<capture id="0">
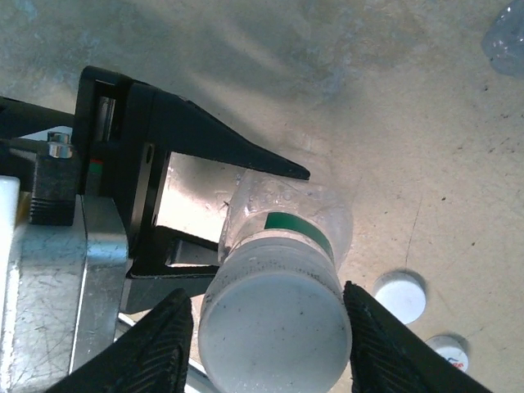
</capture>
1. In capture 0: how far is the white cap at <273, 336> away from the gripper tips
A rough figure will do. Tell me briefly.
The white cap at <273, 336> is 14 millimetres away.
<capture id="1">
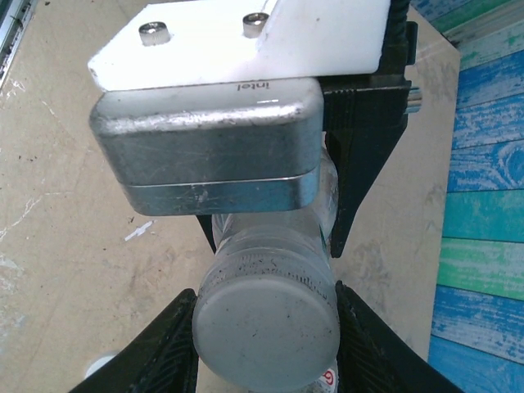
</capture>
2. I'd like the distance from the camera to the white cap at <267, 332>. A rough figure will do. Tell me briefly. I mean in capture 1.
79 millimetres, roughly.
